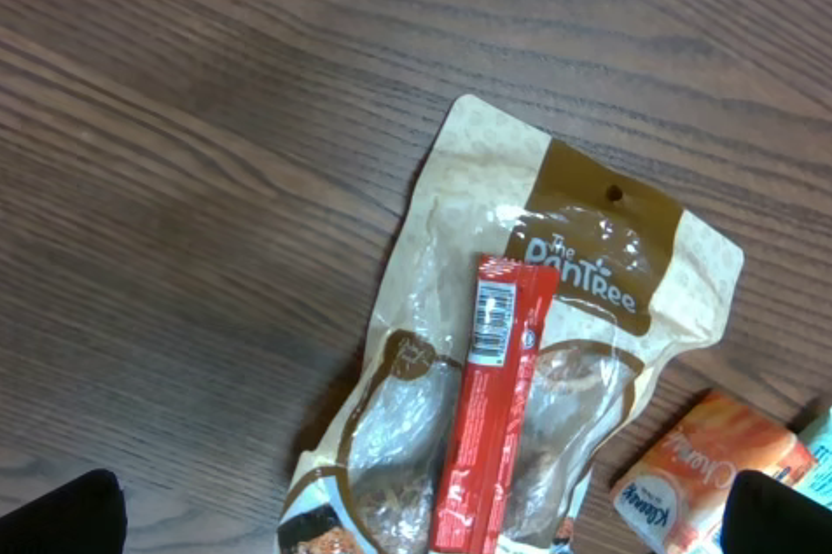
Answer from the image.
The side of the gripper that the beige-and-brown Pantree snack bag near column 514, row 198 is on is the right.
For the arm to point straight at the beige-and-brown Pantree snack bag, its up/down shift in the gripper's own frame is 8 mm up.
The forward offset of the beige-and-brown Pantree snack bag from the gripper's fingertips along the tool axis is 155 mm.
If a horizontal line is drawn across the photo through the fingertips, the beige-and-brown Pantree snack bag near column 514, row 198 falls above it.
